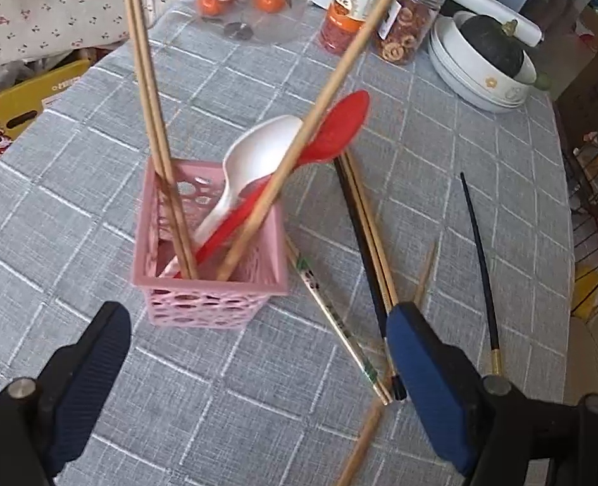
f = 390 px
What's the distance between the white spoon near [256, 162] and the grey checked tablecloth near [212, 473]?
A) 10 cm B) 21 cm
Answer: B) 21 cm
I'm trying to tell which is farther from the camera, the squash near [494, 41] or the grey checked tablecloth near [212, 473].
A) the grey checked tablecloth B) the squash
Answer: B) the squash
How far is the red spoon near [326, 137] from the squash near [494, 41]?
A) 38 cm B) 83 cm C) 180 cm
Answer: A) 38 cm
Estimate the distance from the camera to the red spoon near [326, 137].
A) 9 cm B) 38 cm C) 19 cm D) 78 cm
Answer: C) 19 cm
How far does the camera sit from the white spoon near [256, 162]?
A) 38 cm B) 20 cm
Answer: B) 20 cm
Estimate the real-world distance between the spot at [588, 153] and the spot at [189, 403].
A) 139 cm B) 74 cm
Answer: B) 74 cm
